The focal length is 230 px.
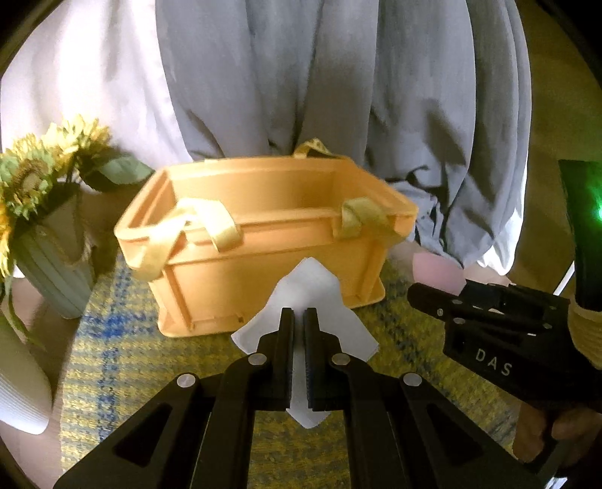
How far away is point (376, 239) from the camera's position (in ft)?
0.692

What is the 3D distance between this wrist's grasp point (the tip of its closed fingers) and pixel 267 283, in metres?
0.102

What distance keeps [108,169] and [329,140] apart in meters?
0.333

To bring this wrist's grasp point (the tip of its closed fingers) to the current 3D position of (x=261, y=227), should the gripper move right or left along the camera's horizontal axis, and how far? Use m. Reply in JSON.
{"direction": "left", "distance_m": 0.029}

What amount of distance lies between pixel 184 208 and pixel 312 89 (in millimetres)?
267

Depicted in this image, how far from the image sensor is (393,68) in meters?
0.278

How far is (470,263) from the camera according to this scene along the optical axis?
1.255ft

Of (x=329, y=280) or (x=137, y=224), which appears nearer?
(x=329, y=280)

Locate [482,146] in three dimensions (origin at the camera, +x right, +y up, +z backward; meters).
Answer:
(0.331, 0.196, -0.279)

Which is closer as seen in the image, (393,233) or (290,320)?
(290,320)

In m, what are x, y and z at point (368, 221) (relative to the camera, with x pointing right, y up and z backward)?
(0.058, 0.028, -0.184)

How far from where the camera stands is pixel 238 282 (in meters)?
0.216

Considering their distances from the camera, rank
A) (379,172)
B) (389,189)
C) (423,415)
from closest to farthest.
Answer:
(423,415) < (389,189) < (379,172)

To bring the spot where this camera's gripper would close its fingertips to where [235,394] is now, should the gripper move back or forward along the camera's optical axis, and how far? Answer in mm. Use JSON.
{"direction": "back", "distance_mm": 75}

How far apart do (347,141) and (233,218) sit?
271 mm

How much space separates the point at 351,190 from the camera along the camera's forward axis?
0.315 m

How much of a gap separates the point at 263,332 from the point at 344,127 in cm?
32.8

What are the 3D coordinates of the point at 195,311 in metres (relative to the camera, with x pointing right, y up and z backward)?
(-0.110, -0.059, -0.225)

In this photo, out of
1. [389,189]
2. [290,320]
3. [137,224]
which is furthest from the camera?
[389,189]

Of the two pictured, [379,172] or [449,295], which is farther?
[379,172]

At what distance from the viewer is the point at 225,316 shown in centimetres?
24.3

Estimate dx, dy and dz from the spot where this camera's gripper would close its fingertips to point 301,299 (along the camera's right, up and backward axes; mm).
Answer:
(2, 10, -1)

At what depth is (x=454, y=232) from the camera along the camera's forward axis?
1.300ft

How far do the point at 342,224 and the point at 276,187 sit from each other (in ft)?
0.600

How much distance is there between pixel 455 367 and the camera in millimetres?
214

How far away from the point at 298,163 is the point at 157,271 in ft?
0.821

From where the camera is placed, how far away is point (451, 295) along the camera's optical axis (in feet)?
0.410
